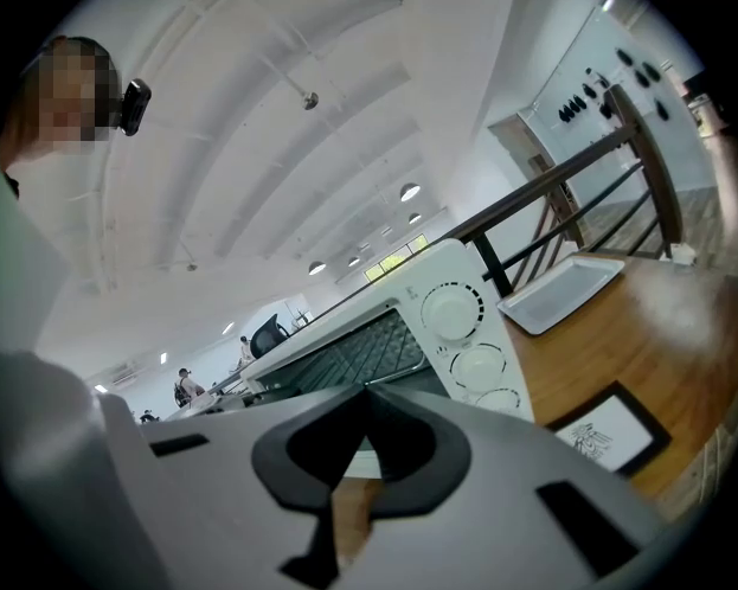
the spot at (370, 147) distance from lens: 314.0 cm.
d_depth(the spot at (274, 219), the spot at (417, 299)): 346.6 cm.
measured depth of the spot at (429, 328): 15.5 cm.
distance from camera to the spot at (262, 372): 26.7 cm.
the spot at (417, 299) ↔ the spot at (380, 138) distance: 435.0 cm.
